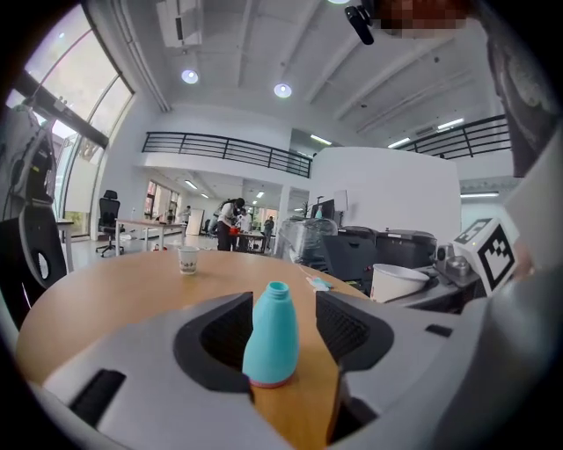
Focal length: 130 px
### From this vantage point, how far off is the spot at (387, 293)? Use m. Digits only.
0.11

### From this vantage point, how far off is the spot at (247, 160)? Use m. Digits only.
3.91

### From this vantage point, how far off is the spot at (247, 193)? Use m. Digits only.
5.62

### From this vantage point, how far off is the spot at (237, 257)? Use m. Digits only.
0.72

